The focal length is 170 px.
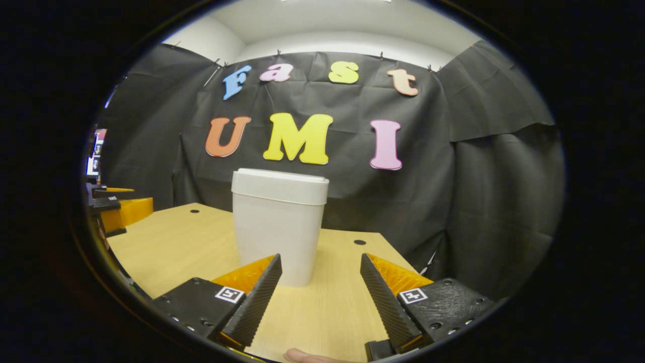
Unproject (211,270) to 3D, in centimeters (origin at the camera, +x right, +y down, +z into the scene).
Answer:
(-29.7, 25.1, 28.6)

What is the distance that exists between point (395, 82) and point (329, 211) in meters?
0.965

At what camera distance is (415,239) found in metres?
0.759

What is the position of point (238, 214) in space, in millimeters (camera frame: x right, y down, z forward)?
(-177, 64, 293)

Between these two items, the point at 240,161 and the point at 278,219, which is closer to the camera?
the point at 278,219

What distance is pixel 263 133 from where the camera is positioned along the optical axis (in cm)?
80.8

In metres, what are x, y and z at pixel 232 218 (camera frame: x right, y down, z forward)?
(-0.468, 0.179, 0.708)

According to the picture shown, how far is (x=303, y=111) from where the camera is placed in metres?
0.793

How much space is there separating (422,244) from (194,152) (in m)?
1.576

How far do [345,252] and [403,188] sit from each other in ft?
1.556

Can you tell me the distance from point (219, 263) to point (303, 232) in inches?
11.66

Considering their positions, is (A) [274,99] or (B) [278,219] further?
(A) [274,99]

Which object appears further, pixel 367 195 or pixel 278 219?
pixel 367 195

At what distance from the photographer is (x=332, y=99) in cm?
79.0

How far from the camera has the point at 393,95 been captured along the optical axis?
73.7 cm

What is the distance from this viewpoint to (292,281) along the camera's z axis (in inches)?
12.31

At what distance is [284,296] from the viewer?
0.278m

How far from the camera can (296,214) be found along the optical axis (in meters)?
0.287

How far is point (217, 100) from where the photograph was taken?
808 mm

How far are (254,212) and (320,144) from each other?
0.599 m

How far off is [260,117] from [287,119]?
0.585 ft
